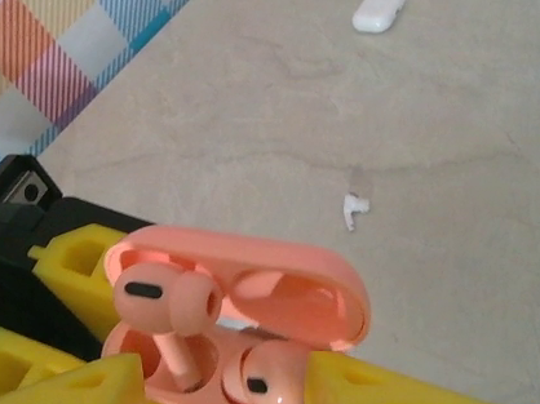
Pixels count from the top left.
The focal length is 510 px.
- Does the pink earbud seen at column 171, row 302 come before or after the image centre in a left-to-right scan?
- Before
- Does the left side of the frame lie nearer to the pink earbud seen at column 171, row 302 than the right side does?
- Yes
